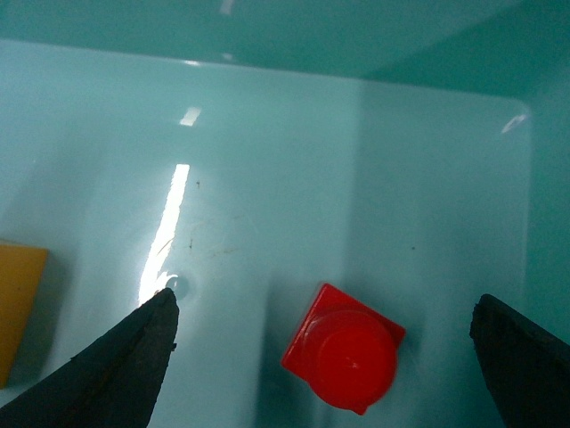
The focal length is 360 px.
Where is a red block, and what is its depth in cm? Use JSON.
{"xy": [343, 360], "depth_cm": 10.0}
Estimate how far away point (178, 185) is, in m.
0.168
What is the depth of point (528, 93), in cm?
15.3
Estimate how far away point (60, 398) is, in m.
0.061
